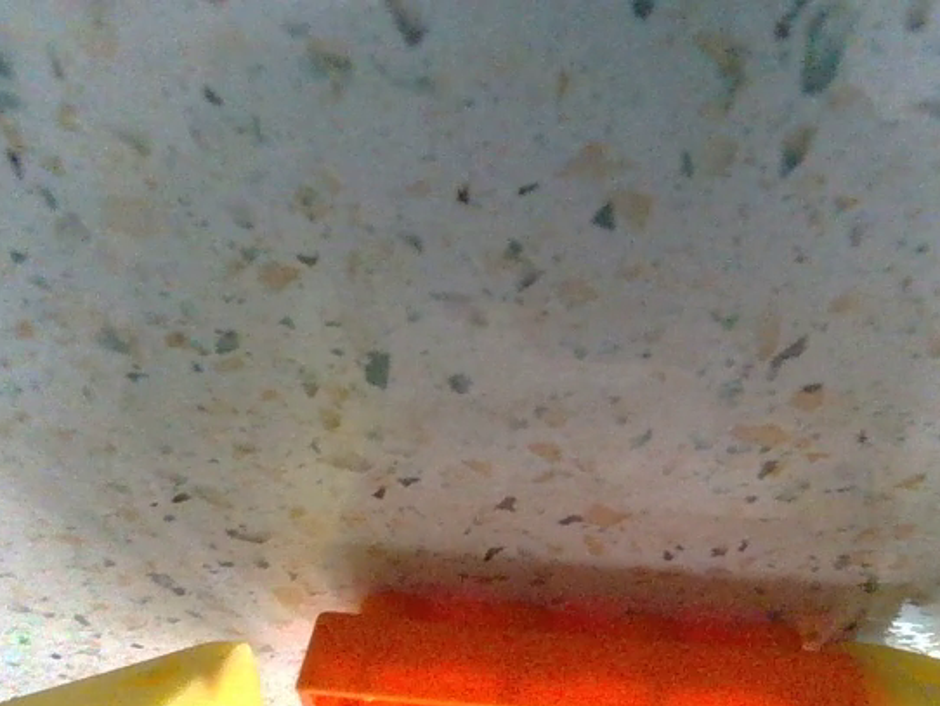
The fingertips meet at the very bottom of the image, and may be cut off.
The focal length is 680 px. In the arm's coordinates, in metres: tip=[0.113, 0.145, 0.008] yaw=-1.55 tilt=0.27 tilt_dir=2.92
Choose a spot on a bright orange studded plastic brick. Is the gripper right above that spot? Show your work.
Bright orange studded plastic brick: at (451, 698)
Where the gripper would land: (536, 675)
Gap right in the image ~ -0.008 m
Gap up in the image ~ 0.019 m, ignoring height (the point only appears below the landing spot because of the viewpoint)
Image right, in the arm's axes = (cos(yaw), sin(yaw)) = (cos(-1.55), sin(-1.55)) = (0.021, -1.000)
Image up, in the arm's axes = (-sin(yaw), cos(yaw)) = (1.000, 0.021)
Move = gap right * image right + gap up * image up = -0.008 * (0.021, -1.000) + 0.019 * (1.000, 0.021) = (0.019, 0.008) m
Target = tip + move = (0.113, 0.145) + (0.019, 0.008) = (0.132, 0.153) m
Distance to move = sqrt(0.019**2 + 0.008**2) = 0.021 m
Lined up (within 0.02 m)? 0.021 >= 0.02, so no
